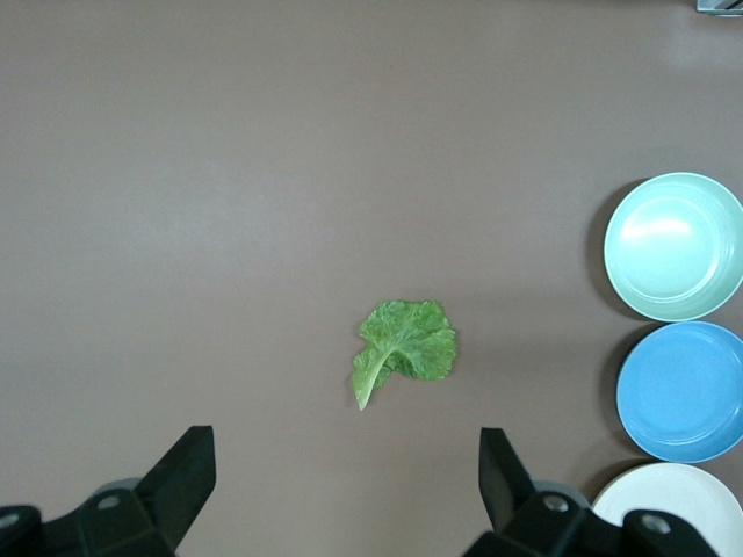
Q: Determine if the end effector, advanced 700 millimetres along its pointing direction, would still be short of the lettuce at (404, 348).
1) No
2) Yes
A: 1
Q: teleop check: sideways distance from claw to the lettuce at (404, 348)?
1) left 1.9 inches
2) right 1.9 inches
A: 2
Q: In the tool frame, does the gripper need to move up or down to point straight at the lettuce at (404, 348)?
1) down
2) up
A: 1
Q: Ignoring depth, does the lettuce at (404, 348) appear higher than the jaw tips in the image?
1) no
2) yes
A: 2
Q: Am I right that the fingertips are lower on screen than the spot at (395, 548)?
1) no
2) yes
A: 1
